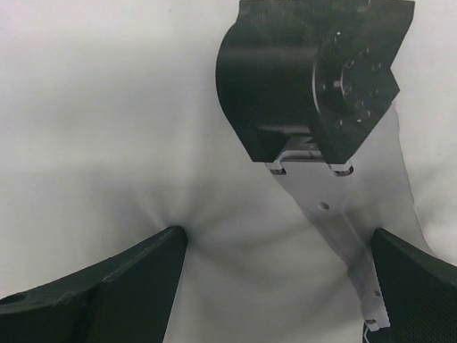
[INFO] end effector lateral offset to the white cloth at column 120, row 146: 65 mm left.
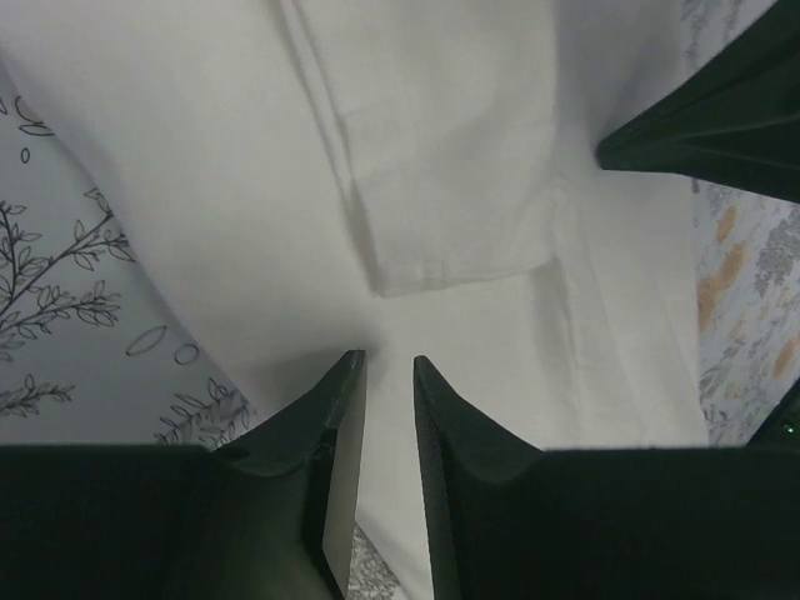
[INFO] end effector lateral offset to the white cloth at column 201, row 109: 44 mm left.
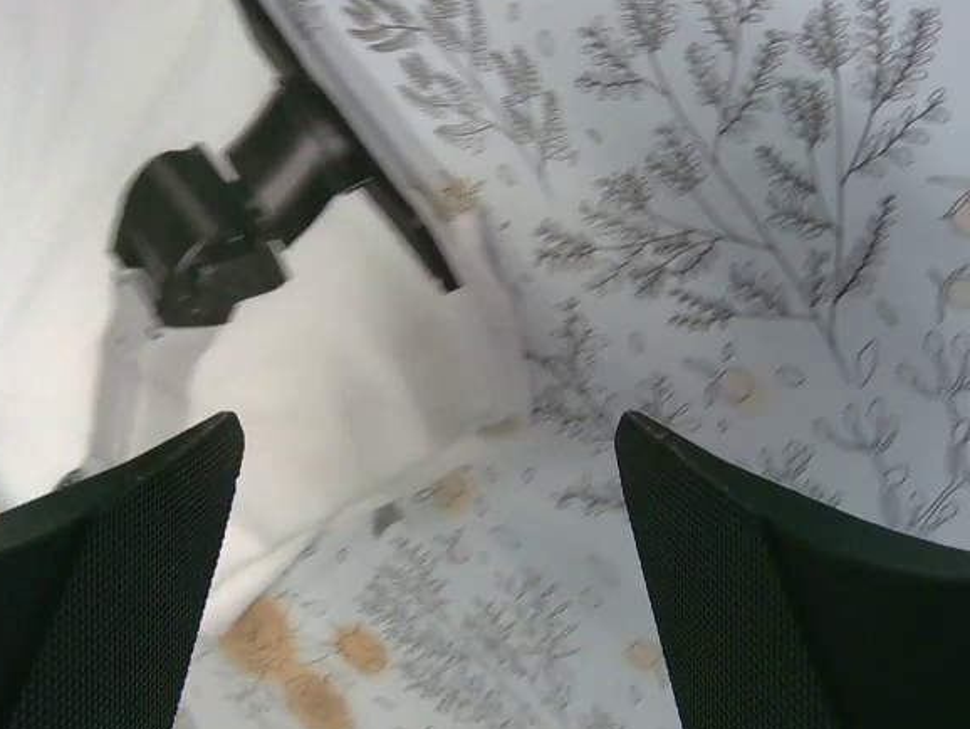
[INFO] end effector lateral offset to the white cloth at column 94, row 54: 116 mm left.
